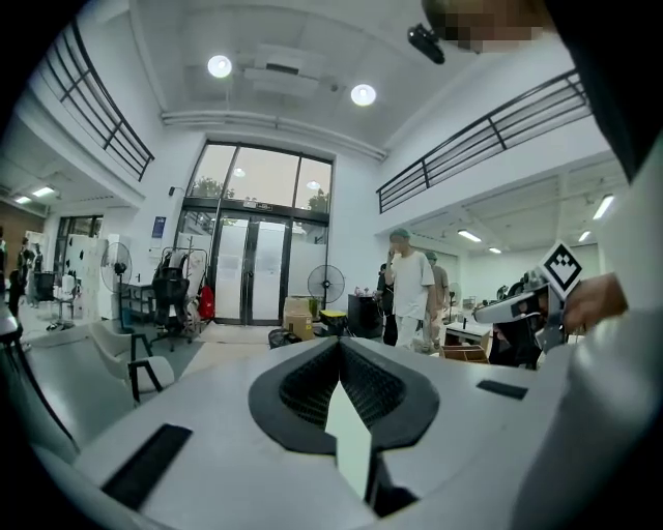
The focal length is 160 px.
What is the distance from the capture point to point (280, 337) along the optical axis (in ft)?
7.06

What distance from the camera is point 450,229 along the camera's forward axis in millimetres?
3486

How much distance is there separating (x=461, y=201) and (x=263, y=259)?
3792mm

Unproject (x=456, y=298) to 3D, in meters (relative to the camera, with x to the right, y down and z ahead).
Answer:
(4.106, 1.231, 4.485)

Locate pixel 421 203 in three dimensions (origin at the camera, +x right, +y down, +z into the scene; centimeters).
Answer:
(160.4, -111.6, 262.4)

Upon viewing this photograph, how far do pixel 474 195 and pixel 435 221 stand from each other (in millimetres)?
1495

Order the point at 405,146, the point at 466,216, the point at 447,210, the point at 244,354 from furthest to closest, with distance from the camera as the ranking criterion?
the point at 405,146, the point at 466,216, the point at 447,210, the point at 244,354

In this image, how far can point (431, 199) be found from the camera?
2397 mm

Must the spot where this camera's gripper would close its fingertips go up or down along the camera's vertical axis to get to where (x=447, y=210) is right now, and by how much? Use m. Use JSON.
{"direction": "up", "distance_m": 0.942}

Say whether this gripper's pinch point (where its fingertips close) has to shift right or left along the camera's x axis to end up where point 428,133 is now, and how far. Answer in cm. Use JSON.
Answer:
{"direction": "right", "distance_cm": 199.6}

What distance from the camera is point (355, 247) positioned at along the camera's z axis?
3.75 meters

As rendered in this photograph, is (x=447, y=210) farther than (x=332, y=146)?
No

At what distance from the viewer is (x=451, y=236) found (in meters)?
3.99

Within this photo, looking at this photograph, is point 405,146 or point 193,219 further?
point 405,146

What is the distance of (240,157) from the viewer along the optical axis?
10.284 feet

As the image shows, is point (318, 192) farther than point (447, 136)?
Yes

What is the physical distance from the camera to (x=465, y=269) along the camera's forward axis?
5070mm

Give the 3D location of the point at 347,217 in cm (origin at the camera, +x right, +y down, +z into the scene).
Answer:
(29.2, -110.4, 375.3)

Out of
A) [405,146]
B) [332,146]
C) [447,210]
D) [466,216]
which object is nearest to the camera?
[447,210]

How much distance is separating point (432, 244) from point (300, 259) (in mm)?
4318

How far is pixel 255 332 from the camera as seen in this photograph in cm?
264.6

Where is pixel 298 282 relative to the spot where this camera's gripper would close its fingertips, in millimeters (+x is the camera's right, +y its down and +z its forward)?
(-838, 387, 3342)

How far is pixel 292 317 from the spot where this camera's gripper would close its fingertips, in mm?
2691

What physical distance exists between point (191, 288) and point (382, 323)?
147.05 inches

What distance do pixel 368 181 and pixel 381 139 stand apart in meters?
1.30

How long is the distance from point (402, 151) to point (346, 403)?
4696 mm

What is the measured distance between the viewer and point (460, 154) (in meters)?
1.90
